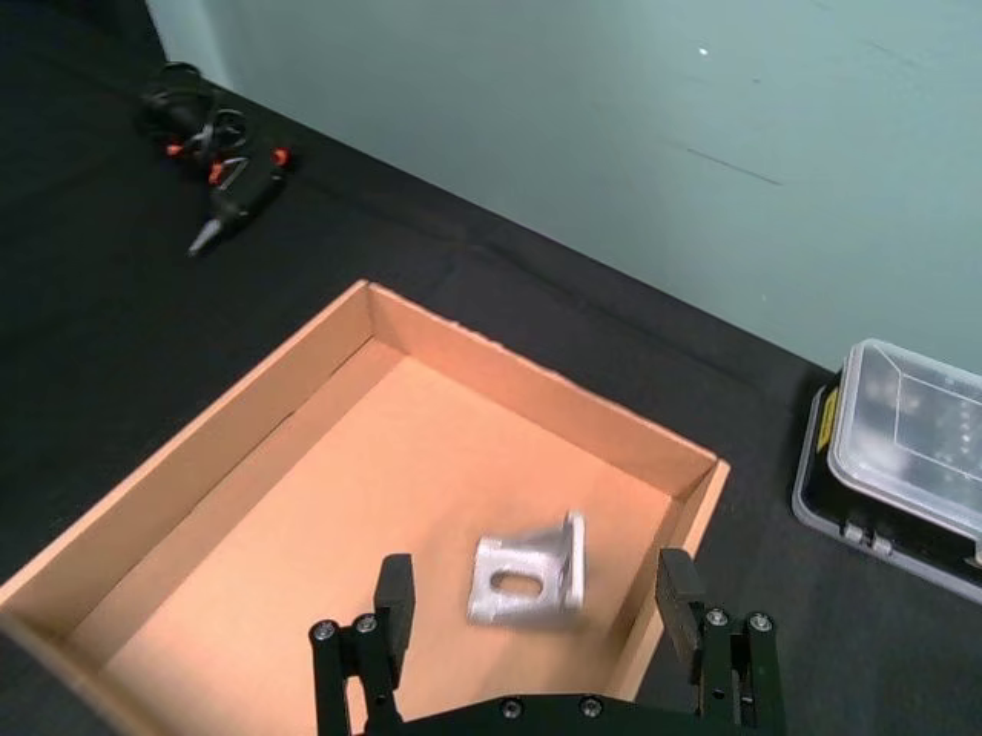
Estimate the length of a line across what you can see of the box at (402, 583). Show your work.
Real span ≈ 20.2 cm
Opposite edges: (149, 458), (633, 697)
Span in the image = sqrt((633 - 149)^2 + (697 - 458)^2) = 540 px
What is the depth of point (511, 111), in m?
0.685
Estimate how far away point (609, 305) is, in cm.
37.4
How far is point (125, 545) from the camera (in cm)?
24.0
